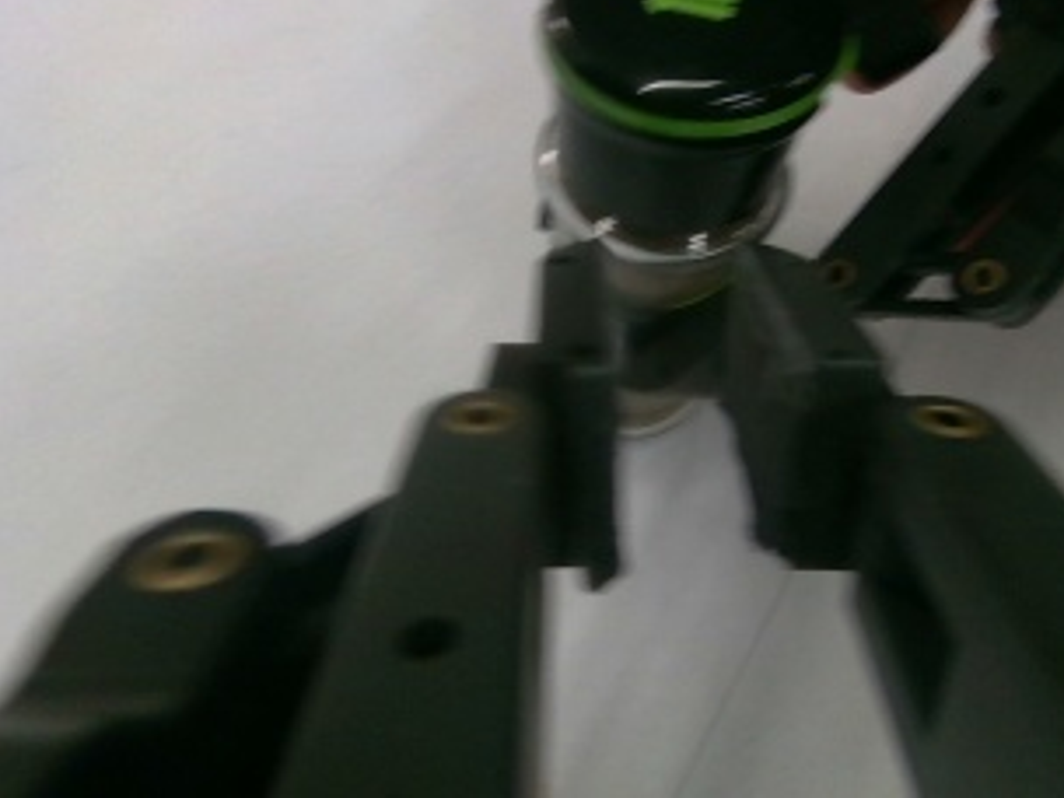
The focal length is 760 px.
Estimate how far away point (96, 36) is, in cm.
23.1
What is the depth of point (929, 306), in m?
0.123
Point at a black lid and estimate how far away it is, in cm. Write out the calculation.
Pixel: (691, 43)
Edge pixels: (551, 49), (841, 49)
Span in pixels = 841 − 551 = 290 px
Real span ≈ 3.8 cm
Depth = focal length × real span ÷ span in pixels = 760 × 3.8 ÷ 290 = 10.0 cm
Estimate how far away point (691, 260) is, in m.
0.110
